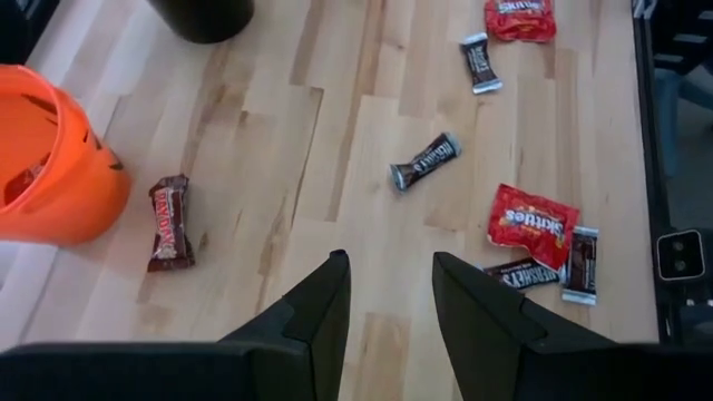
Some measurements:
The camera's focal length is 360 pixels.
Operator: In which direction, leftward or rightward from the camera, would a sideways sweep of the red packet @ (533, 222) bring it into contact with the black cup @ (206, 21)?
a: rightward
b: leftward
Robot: b: leftward
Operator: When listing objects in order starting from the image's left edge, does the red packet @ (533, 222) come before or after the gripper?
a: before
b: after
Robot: b: after
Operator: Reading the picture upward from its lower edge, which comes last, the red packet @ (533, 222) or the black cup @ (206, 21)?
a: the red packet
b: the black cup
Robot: b: the black cup
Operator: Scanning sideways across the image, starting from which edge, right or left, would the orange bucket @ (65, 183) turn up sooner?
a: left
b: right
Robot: a: left
